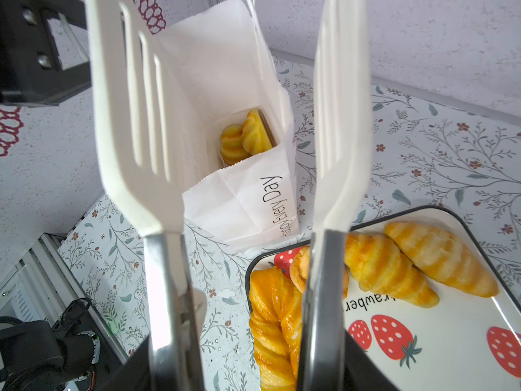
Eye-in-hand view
Q: How far away is the round golden roll at <383, 270> from the hand's fingertips in inches?
A: Approximately 11.1 inches.
Q: How far away is the strawberry-print tray at <478, 346> from the hand's fingertips in inches?
A: Approximately 15.2 inches.
Q: How far away is the knotted pastry at <437, 251> from the hand's fingertips in inches?
A: Approximately 13.0 inches.
